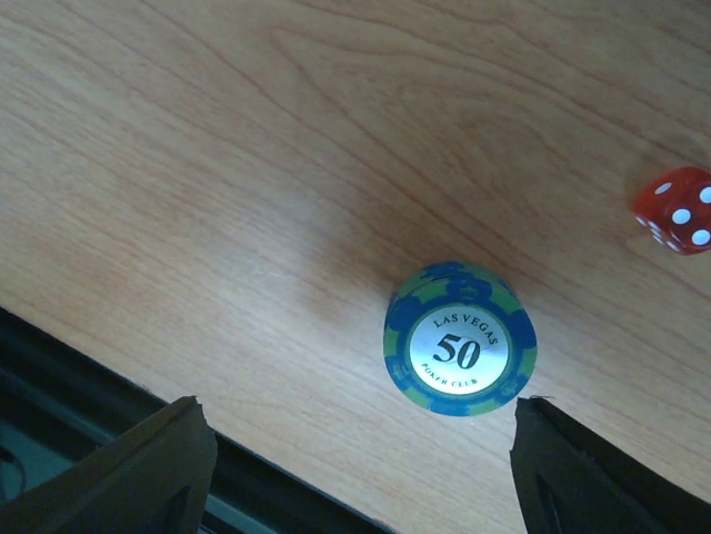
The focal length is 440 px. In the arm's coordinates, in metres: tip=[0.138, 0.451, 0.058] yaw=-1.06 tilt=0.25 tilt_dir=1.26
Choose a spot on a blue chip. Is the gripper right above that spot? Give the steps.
Blue chip: at (461, 352)
Spot straight below the gripper: (377, 365)
Offset right in the image ≈ 0.023 m
Offset up in the image ≈ 0.006 m
Image right, in the arm's axes = (cos(yaw), sin(yaw)) = (cos(-1.06), sin(-1.06)) = (0.489, -0.872)
Image up, in the arm's axes = (-sin(yaw), cos(yaw)) = (0.872, 0.489)
Move = offset right × image right + offset up × image up = 0.023 × (0.489, -0.872) + 0.006 × (0.872, 0.489) = (0.016, -0.017) m
Target = tip + move = (0.138, 0.451) + (0.016, -0.017) = (0.154, 0.434) m
Distance to move = √(0.016² + (-0.017)²) = 0.023 m
Lined up (within 0.02 m)? 0.023 ≥ 0.02, so no
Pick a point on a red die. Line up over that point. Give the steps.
Red die: at (678, 210)
Spot straight below the gripper: (377, 365)
Offset right in the image ≈ 0.069 m
Offset up in the image ≈ 0.044 m
Image right, in the arm's axes = (cos(yaw), sin(yaw)) = (cos(-1.06), sin(-1.06)) = (0.489, -0.872)
Image up, in the arm's axes = (-sin(yaw), cos(yaw)) = (0.872, 0.489)
Move = offset right × image right + offset up × image up = 0.069 × (0.489, -0.872) + 0.044 × (0.872, 0.489) = (0.072, -0.039) m
Target = tip + move = (0.138, 0.451) + (0.072, -0.039) = (0.210, 0.412) m
Distance to move = √(0.072² + (-0.039)²) = 0.082 m
Already lined up (within 0.02 m)? 0.082 ≥ 0.02, so no
